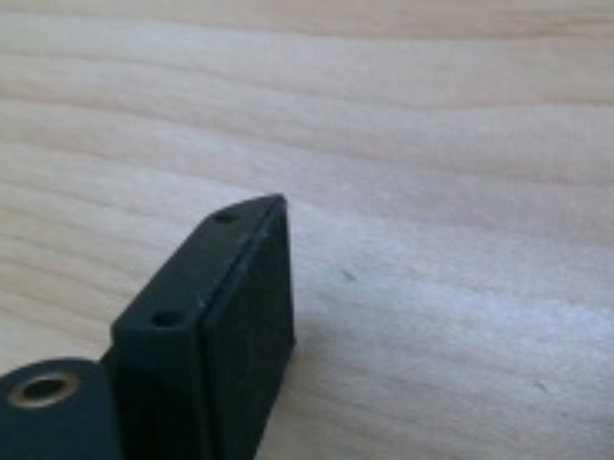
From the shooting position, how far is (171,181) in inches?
5.01

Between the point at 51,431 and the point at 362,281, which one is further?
the point at 362,281

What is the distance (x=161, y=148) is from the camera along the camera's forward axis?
0.131 metres

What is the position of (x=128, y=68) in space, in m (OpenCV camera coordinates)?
(-0.032, -0.030, 0.141)

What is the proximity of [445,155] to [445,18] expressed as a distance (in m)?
0.031

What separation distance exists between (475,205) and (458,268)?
0.012m

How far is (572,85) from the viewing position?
0.125 metres

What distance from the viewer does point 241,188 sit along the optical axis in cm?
12.4

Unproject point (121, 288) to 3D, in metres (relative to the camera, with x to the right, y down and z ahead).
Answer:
(-0.028, 0.009, 0.119)

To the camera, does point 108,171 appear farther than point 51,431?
Yes

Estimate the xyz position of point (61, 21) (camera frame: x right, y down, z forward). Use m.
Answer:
(-0.046, -0.040, 0.149)

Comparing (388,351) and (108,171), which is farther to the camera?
(108,171)

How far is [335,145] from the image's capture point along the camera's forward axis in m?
0.126

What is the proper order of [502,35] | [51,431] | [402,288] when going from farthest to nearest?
[502,35]
[402,288]
[51,431]

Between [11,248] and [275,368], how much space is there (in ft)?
0.180

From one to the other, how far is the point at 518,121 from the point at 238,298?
0.226 ft

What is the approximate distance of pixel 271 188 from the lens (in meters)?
0.124

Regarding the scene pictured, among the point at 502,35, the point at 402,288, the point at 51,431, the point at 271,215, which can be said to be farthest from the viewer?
the point at 502,35

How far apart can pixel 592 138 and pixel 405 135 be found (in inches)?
1.28

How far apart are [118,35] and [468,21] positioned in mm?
66

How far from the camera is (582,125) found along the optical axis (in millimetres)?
121

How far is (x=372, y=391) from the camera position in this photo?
10.4 centimetres

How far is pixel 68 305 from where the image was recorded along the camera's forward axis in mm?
119
